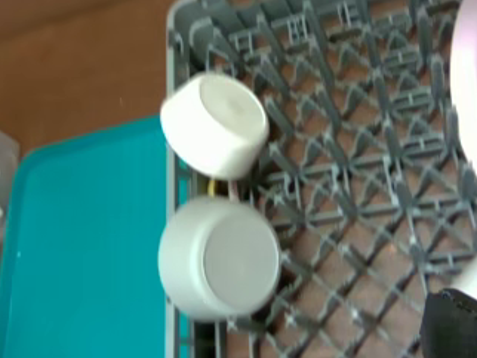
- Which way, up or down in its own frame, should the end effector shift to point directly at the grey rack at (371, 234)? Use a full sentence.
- In the gripper's own frame, pointing straight at the grey rack at (371, 234) requires the gripper to move down.
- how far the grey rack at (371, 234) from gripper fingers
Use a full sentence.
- The grey rack sits 41.4 cm from the gripper's fingertips.
